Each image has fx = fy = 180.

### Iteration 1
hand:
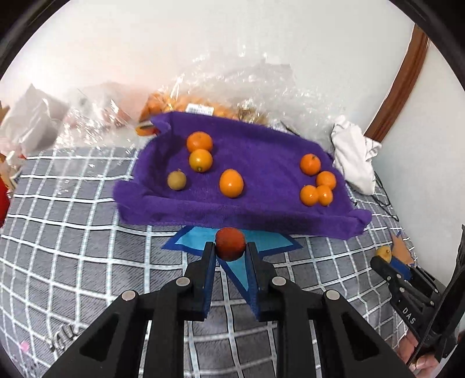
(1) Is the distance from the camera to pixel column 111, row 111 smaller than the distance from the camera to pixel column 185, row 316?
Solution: No.
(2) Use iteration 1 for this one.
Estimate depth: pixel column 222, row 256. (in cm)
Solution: ~11.9 cm.
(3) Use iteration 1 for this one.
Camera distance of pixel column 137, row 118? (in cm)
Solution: ~25.8 cm.

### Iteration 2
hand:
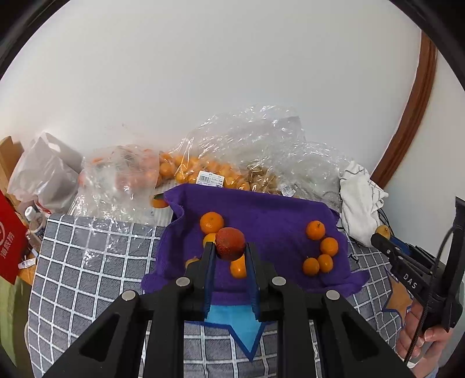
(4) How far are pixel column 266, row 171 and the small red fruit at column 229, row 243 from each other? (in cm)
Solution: ~32.3 cm.
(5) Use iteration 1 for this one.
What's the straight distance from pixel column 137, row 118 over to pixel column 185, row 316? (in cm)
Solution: ~30.9 cm.
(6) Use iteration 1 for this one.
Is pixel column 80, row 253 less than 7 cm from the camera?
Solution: No.
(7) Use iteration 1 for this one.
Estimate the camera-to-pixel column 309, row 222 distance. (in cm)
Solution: ~22.5 cm.
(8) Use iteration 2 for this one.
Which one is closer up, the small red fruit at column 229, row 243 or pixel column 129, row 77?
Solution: The small red fruit at column 229, row 243.
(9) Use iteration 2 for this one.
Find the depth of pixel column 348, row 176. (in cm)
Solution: ~48.4 cm.
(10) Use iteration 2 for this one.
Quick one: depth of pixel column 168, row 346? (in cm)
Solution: ~4.2 cm.
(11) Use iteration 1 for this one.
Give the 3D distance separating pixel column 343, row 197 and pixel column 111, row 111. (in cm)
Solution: ~44.5 cm.
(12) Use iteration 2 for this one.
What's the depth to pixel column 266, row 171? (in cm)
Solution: ~41.2 cm.
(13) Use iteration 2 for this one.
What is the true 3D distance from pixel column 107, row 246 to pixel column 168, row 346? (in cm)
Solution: ~28.2 cm.
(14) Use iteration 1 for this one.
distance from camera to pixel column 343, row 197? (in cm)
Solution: ~27.9 cm.
